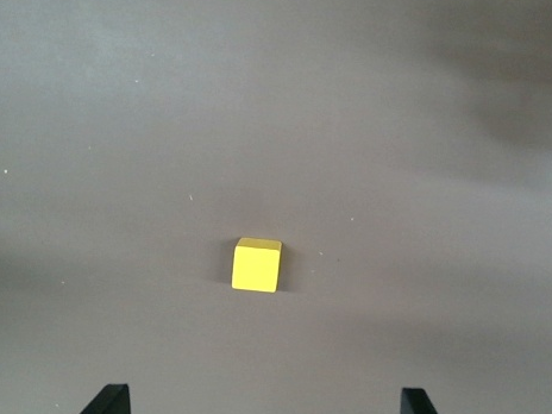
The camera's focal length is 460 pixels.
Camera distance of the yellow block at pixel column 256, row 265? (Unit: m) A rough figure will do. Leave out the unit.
0.51
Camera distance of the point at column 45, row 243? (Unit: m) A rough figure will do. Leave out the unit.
0.58
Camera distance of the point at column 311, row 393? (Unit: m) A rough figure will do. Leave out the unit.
0.58
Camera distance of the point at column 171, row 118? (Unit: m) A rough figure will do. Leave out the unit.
0.54
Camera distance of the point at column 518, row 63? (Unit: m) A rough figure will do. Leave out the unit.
0.51
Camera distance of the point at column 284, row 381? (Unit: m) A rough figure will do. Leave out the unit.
0.58
